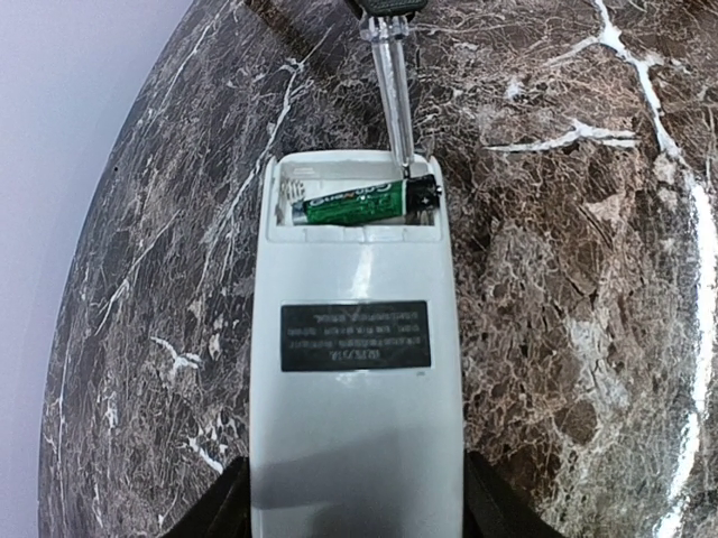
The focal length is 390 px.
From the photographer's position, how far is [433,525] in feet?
0.250

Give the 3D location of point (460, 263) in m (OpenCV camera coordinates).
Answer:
(0.047, -0.003, 0.161)

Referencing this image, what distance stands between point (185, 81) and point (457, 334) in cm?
44.2

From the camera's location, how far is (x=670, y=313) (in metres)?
0.108

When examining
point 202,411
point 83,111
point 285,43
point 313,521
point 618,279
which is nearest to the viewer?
point 313,521

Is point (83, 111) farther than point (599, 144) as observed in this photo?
Yes

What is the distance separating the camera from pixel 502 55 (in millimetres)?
177

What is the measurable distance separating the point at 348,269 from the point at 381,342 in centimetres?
2.1

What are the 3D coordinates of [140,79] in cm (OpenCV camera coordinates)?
(-34.6, -31.7, 51.8)

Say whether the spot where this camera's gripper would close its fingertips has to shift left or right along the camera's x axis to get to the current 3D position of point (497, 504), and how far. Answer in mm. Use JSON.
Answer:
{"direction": "right", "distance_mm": 30}

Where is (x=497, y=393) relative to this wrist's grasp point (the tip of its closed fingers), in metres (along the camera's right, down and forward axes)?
(0.055, -0.006, 0.044)

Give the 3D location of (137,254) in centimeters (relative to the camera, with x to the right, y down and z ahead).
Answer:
(-19.7, -1.4, 31.9)

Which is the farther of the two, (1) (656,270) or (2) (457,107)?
(2) (457,107)

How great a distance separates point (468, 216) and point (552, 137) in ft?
0.183

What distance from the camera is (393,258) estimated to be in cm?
10.0

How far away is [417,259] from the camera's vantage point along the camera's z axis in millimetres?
100

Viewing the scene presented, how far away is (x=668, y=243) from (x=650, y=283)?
1.8 cm

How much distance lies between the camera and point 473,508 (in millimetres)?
78

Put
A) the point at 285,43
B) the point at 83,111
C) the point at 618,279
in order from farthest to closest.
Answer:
the point at 83,111 → the point at 285,43 → the point at 618,279

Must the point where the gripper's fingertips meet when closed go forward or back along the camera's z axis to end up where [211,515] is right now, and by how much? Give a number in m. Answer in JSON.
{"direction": "back", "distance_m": 0.026}

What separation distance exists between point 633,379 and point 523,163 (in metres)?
0.103

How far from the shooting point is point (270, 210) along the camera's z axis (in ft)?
0.351

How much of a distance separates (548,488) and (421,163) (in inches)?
4.93

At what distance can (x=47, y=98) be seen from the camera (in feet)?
1.308

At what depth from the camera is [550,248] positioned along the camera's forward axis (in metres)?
0.141

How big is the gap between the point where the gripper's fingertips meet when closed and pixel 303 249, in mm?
62

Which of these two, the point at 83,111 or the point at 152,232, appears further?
the point at 83,111
